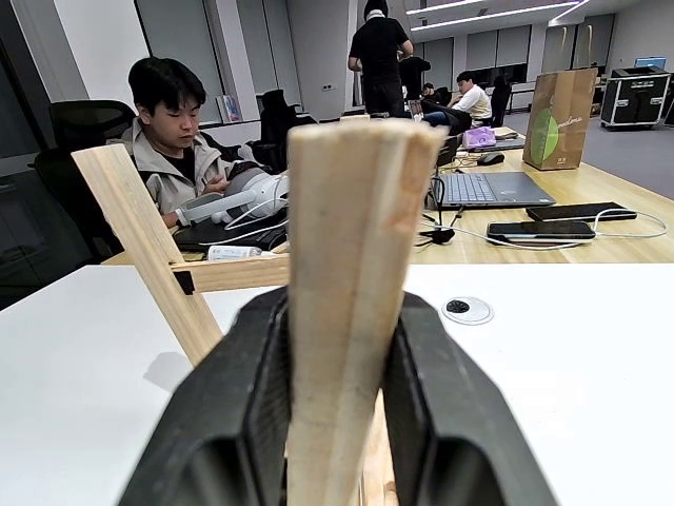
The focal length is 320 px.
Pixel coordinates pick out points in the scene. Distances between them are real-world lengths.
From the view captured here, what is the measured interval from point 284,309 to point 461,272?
379 millimetres

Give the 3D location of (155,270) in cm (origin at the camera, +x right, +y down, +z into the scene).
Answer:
(-10.9, -0.1, 19.3)

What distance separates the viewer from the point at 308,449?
9.2 cm

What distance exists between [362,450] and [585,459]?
0.200m

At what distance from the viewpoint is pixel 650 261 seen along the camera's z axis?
1.278 ft

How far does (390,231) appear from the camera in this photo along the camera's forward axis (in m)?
0.061

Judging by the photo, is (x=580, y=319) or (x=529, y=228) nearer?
(x=580, y=319)

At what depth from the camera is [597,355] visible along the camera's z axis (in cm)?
27.4

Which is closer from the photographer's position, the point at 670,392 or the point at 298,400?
the point at 298,400

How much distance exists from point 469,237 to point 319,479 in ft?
1.572

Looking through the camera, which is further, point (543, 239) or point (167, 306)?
point (543, 239)

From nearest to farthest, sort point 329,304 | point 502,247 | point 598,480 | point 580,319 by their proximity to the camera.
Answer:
point 329,304, point 598,480, point 580,319, point 502,247

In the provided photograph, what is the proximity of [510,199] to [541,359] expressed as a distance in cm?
43.3

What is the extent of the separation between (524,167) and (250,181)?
801mm

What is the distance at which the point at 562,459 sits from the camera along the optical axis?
0.678ft

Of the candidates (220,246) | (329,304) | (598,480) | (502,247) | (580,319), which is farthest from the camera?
(220,246)

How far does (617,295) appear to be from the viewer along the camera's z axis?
33.7cm

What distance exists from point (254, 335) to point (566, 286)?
40.5cm

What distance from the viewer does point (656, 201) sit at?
537mm

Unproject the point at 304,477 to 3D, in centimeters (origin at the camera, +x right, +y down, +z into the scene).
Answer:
(-1.0, 6.2, 9.8)

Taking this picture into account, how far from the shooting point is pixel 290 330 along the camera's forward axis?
0.241ft

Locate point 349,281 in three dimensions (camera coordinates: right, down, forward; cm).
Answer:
(0.3, 0.2, 6.5)

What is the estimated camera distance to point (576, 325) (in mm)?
307
